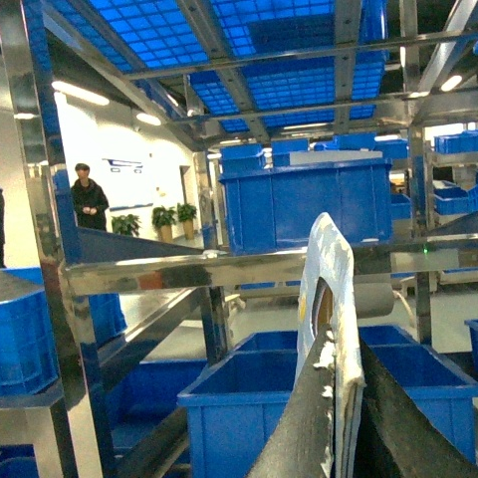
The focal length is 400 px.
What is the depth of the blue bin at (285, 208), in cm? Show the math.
True size ≈ 32.7 cm
Edges: (227, 214), (389, 198)
Apparent size = √((389 − 227)² + (214 − 198)²) = 163 px
Distance from the camera = focal length × true size ÷ apparent size = 400 × 32.7 ÷ 163 = 80.2 cm
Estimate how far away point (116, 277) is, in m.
0.543
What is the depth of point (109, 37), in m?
0.710
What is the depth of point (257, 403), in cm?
63.0
